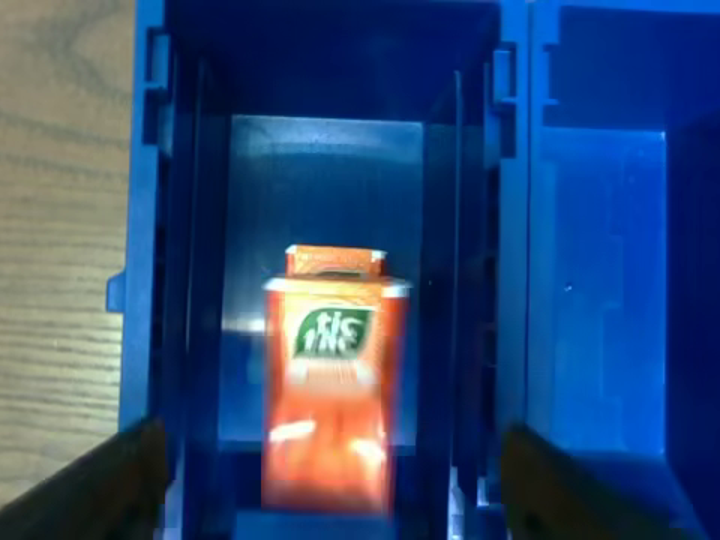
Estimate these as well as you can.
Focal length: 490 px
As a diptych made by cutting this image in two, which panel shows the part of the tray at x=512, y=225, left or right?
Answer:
right
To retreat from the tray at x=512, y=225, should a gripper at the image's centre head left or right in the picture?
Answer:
left
